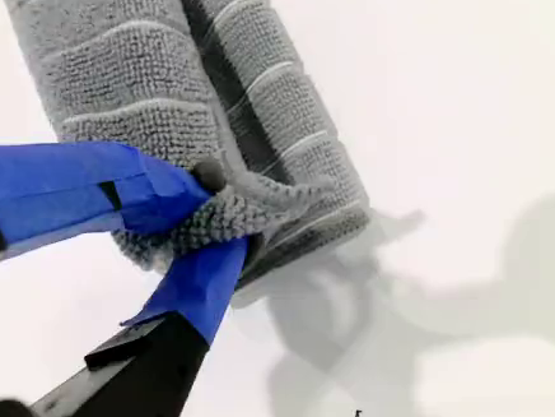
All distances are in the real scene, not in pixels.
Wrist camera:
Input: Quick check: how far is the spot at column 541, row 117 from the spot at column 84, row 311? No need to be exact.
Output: About 7 inches
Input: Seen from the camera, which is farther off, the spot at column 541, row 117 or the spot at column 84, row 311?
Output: The spot at column 84, row 311
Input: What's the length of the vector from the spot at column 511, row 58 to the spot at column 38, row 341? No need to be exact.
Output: About 8 inches
